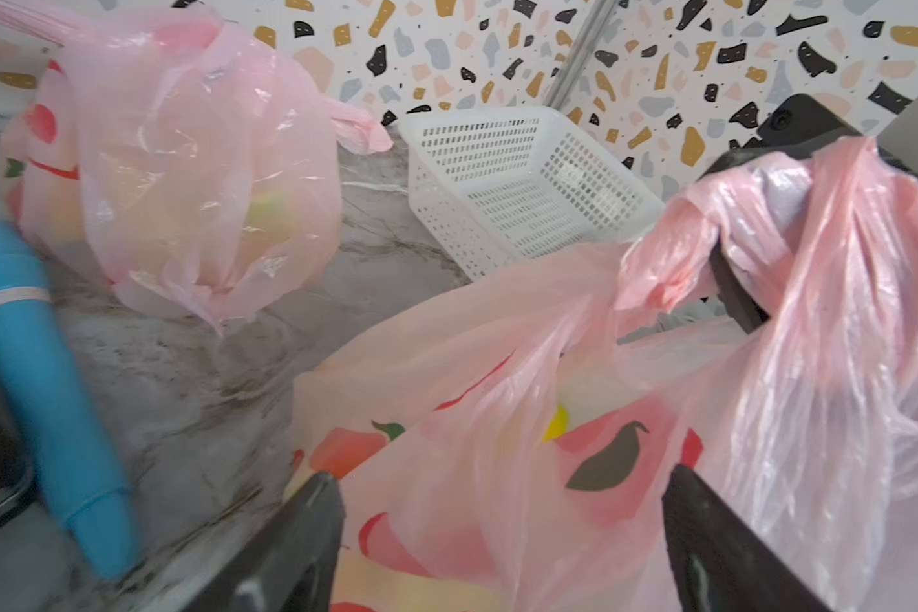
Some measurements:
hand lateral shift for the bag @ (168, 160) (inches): 7.8 left
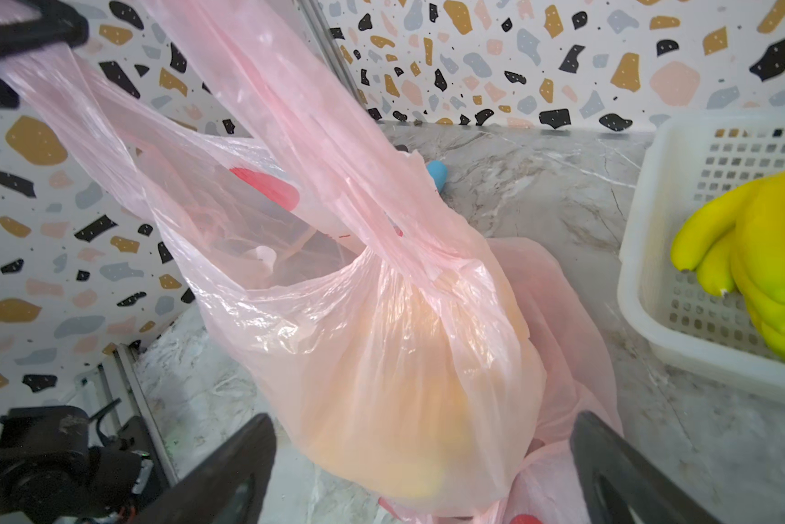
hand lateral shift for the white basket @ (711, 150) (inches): 11.9 right
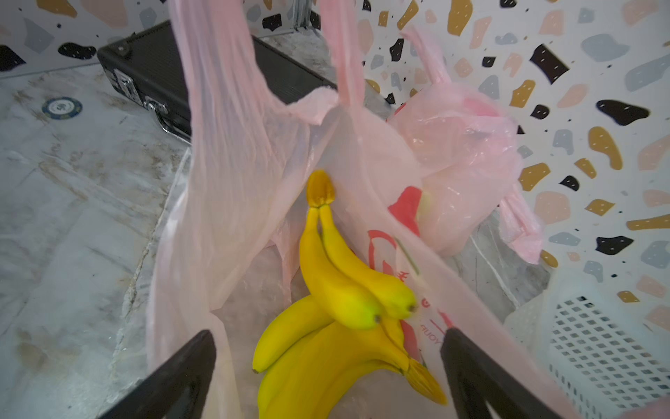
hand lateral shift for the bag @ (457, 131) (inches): 5.6 right
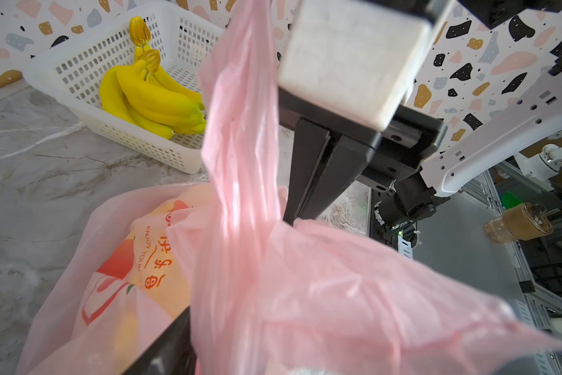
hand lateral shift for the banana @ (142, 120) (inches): 9.5 left
